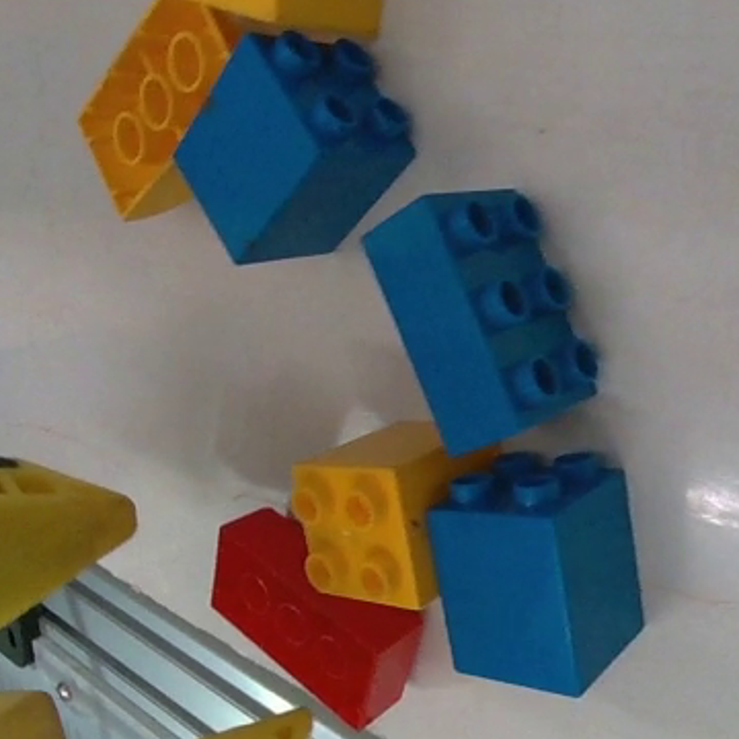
Turn this photo 90° to the right: does the blue brick seen at (471, 290) end up below or above the blue lego seen at (294, 146)? below
If you index the photo as a matrix with rows counted from the top, does the blue lego seen at (294, 146) sit in an earlier row than the blue brick seen at (471, 290)? yes
If your gaze crosses the photo side to side and lands on the blue brick seen at (471, 290) earlier than the blue lego seen at (294, 146), which edge is it heading toward, left or right? left
